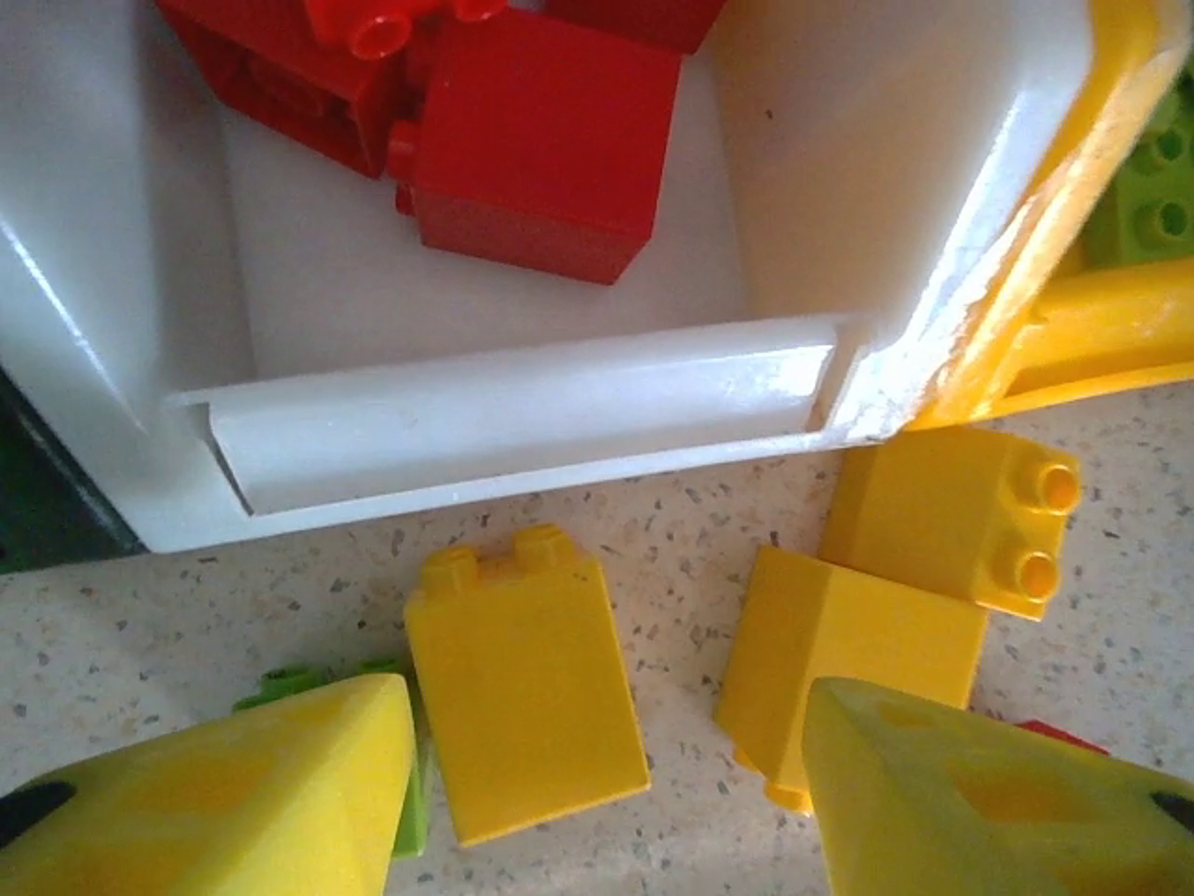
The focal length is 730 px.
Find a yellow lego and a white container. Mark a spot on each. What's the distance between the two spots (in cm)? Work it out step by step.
Yellow lego: at (523, 682), depth ~ 11.3 cm
White container: at (523, 402), depth ~ 10.4 cm
Difference in the image plane ~ 4.3 cm
Depth difference = 11.3 - 10.4 = 0.9 cm
Distance = sqrt(difference in the image plane**2 + depth difference**2) = sqrt(4.3**2 + 0.9**2) = 4.4 cm
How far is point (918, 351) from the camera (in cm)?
10.8
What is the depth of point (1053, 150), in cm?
8.6
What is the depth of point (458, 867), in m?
0.141
